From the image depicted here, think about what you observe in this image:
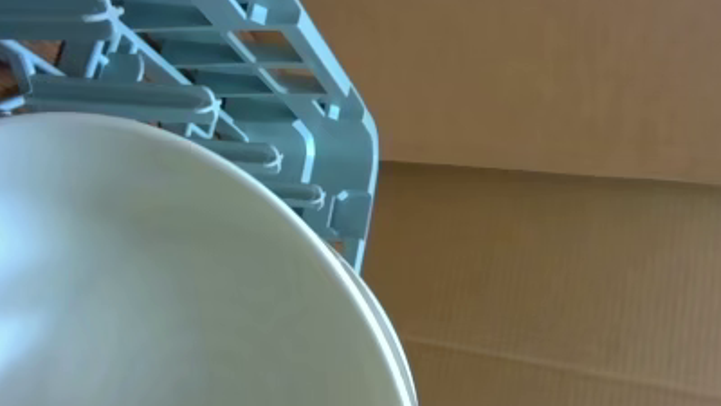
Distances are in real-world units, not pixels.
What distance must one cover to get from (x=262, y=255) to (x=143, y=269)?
28mm

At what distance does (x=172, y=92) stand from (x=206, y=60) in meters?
0.096

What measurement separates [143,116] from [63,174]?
11.3cm

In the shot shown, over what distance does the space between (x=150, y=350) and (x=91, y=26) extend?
0.088 meters

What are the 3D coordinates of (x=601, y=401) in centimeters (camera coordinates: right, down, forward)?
(22.3, 18.4, 51.5)

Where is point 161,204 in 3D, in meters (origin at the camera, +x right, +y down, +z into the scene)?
(-0.038, 0.001, 0.117)

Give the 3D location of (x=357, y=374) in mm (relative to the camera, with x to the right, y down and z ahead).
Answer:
(0, 34, 115)

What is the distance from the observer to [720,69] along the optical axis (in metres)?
0.346

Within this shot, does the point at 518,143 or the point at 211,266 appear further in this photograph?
the point at 518,143

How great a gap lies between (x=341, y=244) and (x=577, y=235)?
308 mm

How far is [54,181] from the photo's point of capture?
0.370ft

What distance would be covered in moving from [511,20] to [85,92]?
0.770ft

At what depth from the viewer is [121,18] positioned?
0.275 m

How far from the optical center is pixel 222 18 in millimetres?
258

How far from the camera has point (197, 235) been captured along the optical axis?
12.0 cm

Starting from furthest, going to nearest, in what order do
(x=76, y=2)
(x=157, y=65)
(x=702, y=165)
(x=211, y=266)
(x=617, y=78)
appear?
1. (x=702, y=165)
2. (x=617, y=78)
3. (x=157, y=65)
4. (x=76, y=2)
5. (x=211, y=266)

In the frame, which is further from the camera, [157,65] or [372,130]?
[372,130]

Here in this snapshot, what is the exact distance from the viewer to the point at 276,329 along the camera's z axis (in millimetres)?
122

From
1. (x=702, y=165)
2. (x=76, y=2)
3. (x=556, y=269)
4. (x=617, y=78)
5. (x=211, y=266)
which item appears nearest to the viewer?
(x=211, y=266)

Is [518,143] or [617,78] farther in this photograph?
[518,143]

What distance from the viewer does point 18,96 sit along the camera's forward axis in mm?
237

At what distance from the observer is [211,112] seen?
0.701ft

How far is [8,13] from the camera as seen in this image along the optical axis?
0.168 metres
